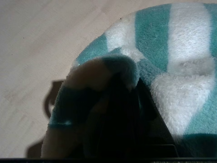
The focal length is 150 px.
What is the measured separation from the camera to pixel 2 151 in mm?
152

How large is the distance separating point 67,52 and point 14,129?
3.77 inches

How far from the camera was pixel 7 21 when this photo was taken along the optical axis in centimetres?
15.8

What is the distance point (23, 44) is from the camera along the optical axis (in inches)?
6.22

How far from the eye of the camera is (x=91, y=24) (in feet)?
0.537

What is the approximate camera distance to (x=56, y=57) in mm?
159

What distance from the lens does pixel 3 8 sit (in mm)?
159

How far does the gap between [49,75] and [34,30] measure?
2.00 inches

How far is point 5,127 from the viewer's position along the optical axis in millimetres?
153

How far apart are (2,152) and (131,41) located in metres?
0.171

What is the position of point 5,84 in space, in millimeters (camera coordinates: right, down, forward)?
(-107, 3, 155)

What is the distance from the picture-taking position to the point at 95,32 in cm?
16.3

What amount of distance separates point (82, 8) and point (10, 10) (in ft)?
0.247

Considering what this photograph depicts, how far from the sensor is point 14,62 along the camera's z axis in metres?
0.157

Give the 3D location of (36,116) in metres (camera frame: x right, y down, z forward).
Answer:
(-0.075, 0.037, 0.155)

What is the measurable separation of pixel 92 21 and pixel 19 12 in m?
0.078

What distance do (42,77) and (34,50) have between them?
3.0 centimetres

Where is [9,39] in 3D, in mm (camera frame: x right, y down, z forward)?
(-103, -44, 157)
